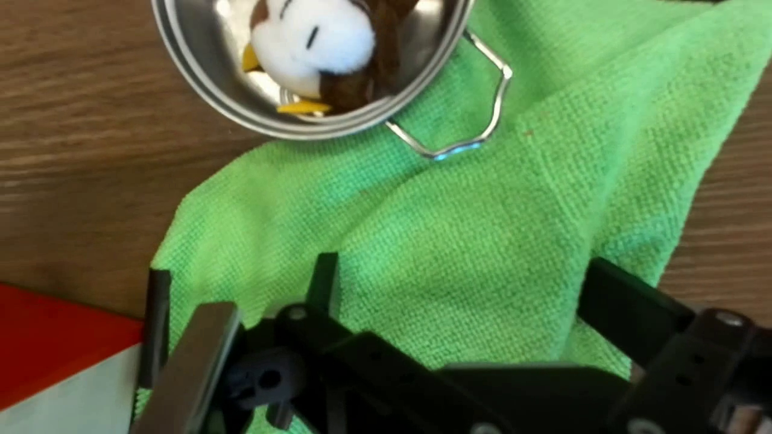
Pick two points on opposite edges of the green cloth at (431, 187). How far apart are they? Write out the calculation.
Actual size: about 18.3 cm
Edge pixels: (197, 187), (696, 187)
Size in pixels = 696 - 197 = 499 px
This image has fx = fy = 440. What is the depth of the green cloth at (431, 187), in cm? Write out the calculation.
Distance from the camera = focal length * actual size / size in pixels = 440 * 18.3 / 499 = 16.1 cm
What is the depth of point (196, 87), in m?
0.16
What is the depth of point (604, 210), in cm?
14.8
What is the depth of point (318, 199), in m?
0.17
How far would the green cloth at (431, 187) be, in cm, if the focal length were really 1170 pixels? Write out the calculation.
Distance from the camera = focal length * actual size / size in pixels = 1170 * 18.3 / 499 = 42.9 cm
